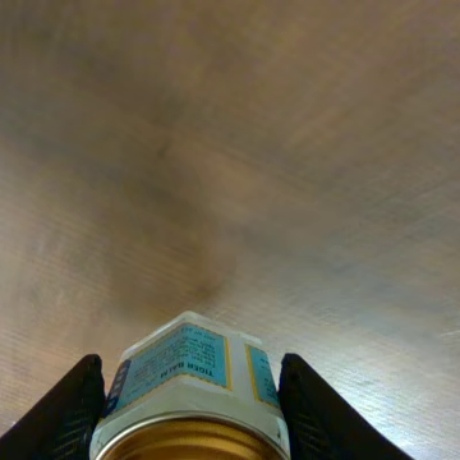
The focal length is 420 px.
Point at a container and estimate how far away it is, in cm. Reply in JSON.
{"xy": [191, 406], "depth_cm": 7.3}
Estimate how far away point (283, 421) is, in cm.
8.1
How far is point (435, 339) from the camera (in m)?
0.144
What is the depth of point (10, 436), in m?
0.061
